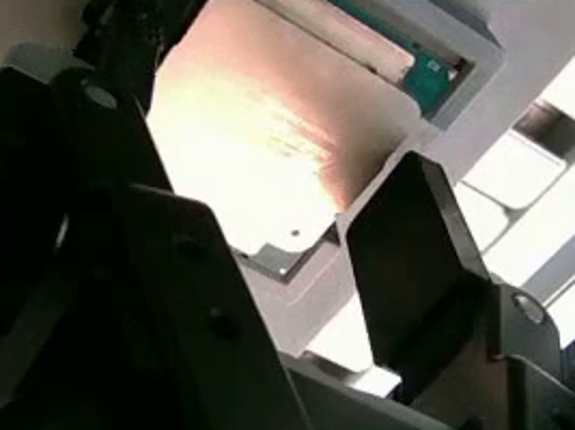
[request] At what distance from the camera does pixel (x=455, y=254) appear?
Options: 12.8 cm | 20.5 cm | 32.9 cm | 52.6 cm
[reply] 12.8 cm
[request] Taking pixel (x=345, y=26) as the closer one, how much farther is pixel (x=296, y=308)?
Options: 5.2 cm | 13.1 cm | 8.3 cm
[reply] 5.2 cm
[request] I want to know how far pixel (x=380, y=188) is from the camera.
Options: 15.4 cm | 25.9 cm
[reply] 15.4 cm
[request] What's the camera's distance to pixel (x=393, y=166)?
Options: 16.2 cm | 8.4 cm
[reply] 16.2 cm
